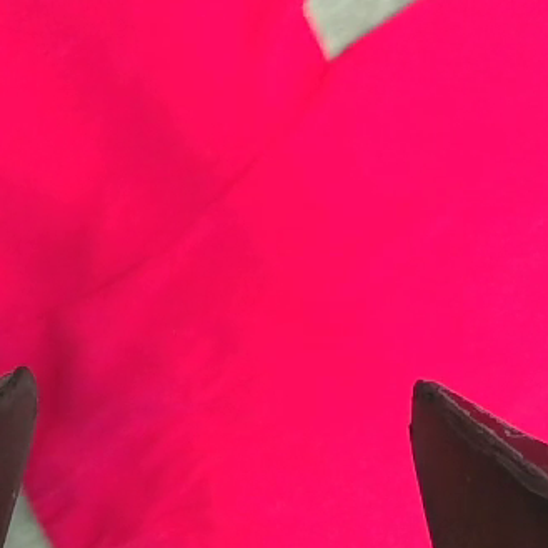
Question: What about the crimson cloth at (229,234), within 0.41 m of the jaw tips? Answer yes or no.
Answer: Yes

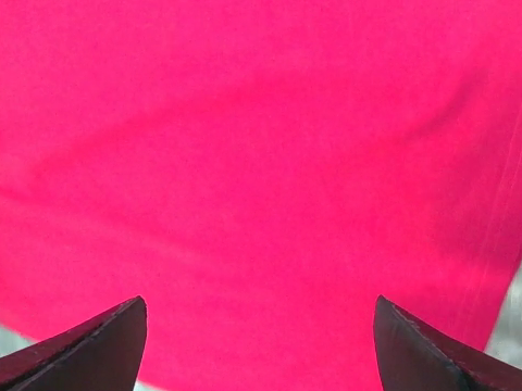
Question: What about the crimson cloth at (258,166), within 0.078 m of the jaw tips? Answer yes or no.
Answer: No

